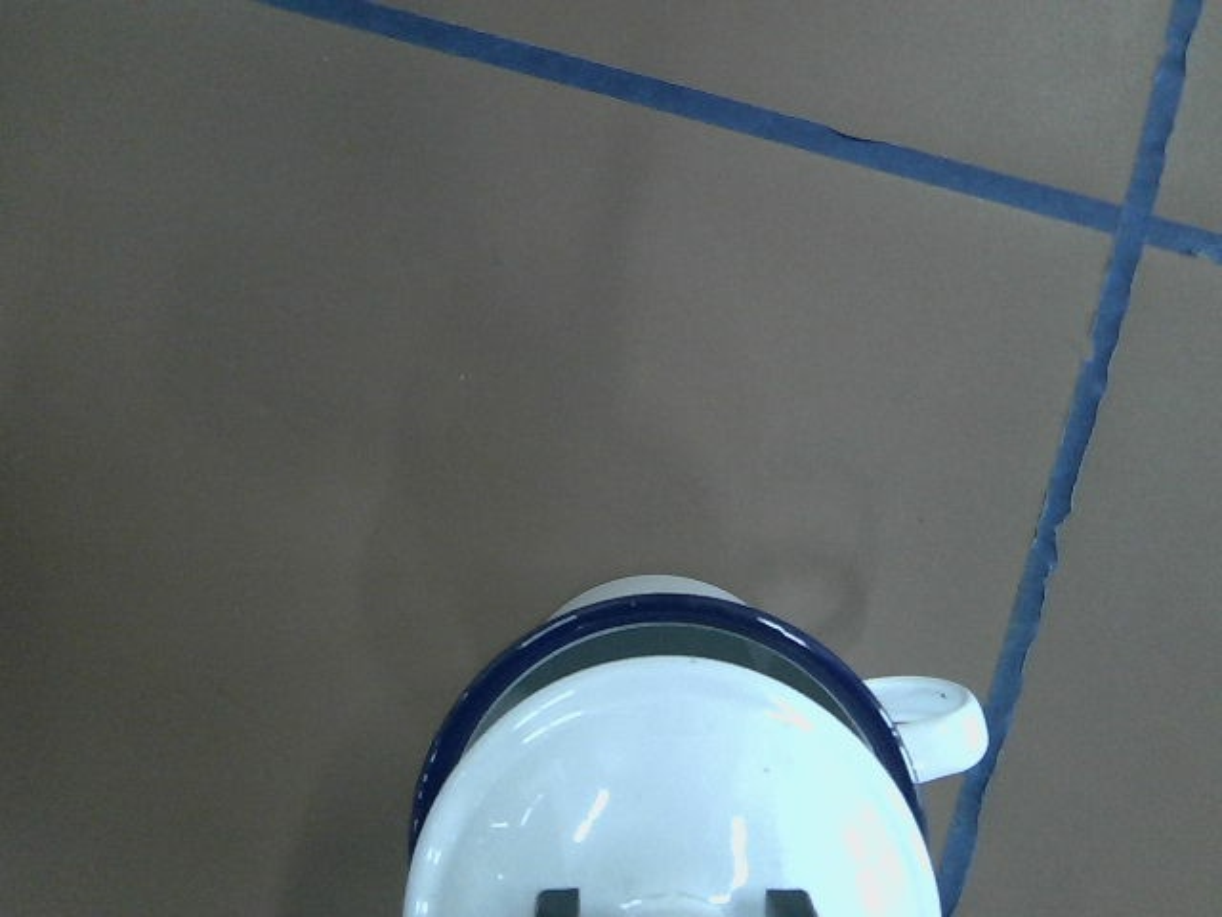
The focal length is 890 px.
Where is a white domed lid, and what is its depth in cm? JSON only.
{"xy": [669, 803], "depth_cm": 14.7}
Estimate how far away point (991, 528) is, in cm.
28.7
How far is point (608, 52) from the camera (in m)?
0.292
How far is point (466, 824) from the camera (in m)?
0.157
